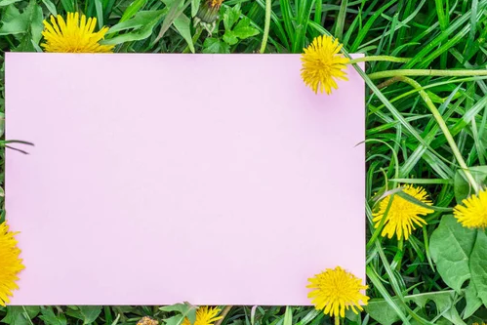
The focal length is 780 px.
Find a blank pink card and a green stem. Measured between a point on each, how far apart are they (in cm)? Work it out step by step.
Blank pink card: pixel (181, 179), depth ~ 46.1 cm
Green stem: pixel (443, 130), depth ~ 44.9 cm
Offset in the image plane ~ 15.4 cm
Depth offset = 46.1 - 44.9 = 1.2 cm
Total distance = sqrt(offset in the image plane**2 + depth offset**2) = sqrt(15.4**2 + 1.2**2) = 15.4 cm
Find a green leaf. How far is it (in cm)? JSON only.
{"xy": [452, 251], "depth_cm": 46.5}
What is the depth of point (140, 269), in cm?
46.2
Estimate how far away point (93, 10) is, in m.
0.466
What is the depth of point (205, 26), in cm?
45.1
